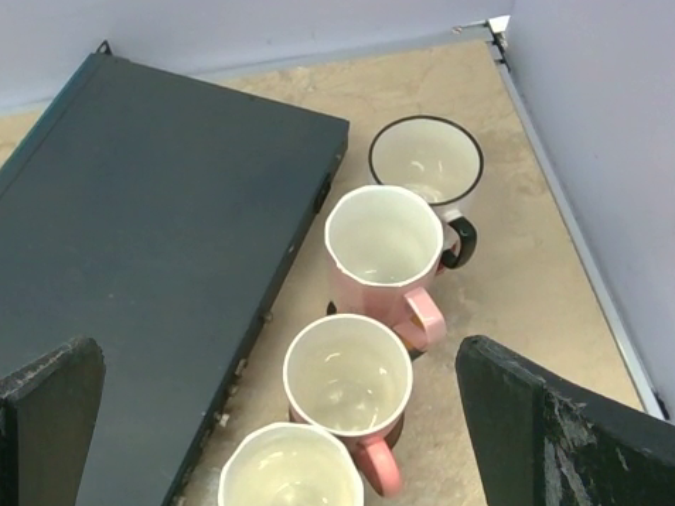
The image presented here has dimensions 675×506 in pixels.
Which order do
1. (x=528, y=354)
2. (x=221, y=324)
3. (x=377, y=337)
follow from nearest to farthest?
(x=377, y=337)
(x=221, y=324)
(x=528, y=354)

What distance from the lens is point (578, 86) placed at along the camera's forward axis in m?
0.604

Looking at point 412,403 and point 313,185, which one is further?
point 313,185

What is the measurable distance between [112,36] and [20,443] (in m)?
0.625

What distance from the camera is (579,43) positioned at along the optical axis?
0.593m

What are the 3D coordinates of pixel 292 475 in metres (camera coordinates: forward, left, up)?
(0.374, 0.029, -0.138)

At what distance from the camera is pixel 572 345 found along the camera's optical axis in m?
0.519

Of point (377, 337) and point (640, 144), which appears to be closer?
point (377, 337)

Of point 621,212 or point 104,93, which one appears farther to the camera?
point 104,93

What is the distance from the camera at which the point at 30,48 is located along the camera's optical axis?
62.6 cm

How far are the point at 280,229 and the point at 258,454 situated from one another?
0.214 metres

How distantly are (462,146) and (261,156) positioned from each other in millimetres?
179

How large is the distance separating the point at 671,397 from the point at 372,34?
472mm

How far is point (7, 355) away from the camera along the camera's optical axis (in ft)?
1.517

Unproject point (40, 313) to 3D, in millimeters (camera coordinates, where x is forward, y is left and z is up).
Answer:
(481, 243, -49)

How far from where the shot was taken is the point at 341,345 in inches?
16.64

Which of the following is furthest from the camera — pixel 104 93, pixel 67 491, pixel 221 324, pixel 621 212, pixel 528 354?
pixel 104 93

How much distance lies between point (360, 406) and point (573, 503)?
38.1 centimetres

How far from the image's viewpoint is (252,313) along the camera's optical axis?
483mm

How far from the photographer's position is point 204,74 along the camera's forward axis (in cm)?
68.7

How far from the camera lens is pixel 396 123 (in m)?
0.504

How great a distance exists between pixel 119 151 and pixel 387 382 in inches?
13.06

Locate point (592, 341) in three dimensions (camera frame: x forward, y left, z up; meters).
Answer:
(0.520, -0.208, -0.073)
